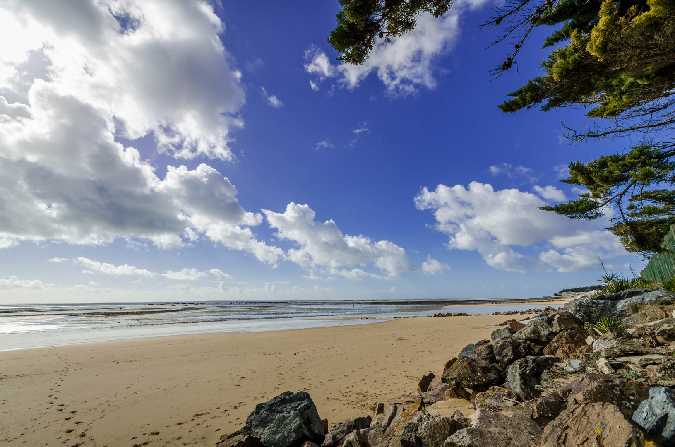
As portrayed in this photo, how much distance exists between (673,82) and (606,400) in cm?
850

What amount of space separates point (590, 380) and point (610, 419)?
1.33 m

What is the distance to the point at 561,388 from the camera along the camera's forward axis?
3484 millimetres

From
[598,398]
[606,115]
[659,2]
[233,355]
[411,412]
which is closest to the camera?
[598,398]

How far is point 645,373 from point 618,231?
1175 cm

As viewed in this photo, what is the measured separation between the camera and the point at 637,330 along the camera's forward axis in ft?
15.7

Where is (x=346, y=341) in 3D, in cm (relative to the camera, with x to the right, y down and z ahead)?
(43, 559, 1339)

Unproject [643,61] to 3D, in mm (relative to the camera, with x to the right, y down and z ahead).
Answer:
(6555, -3464, 6047)

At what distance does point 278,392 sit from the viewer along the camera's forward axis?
261 inches

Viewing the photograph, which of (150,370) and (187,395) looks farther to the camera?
(150,370)

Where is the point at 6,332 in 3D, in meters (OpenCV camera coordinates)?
(-24.01, 7.93, 20.44)

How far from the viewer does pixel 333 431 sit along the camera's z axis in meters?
4.19

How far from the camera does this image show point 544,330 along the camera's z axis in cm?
621

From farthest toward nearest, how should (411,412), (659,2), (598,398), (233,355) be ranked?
(233,355), (659,2), (411,412), (598,398)

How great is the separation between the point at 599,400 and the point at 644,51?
23.8 feet

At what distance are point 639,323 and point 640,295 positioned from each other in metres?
1.57

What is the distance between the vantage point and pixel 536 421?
3.10 meters

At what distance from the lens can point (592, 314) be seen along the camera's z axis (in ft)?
22.4

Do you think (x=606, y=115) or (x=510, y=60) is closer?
(x=510, y=60)

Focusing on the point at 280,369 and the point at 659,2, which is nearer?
the point at 659,2

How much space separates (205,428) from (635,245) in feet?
54.2

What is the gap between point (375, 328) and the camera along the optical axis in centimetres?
1891

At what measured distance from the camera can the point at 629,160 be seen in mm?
8836
